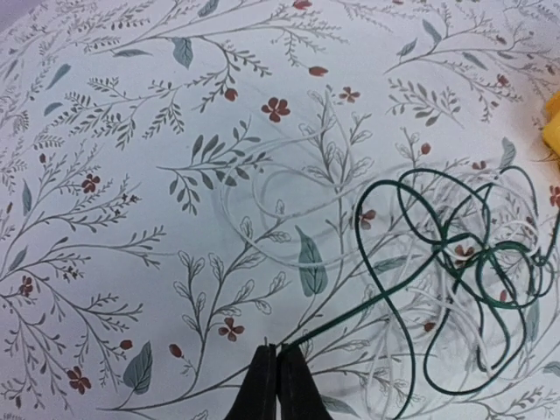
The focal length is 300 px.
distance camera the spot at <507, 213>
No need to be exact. About 14 cm.
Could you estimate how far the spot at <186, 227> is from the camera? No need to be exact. About 15 cm.
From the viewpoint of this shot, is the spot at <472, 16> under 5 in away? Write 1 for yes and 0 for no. 0
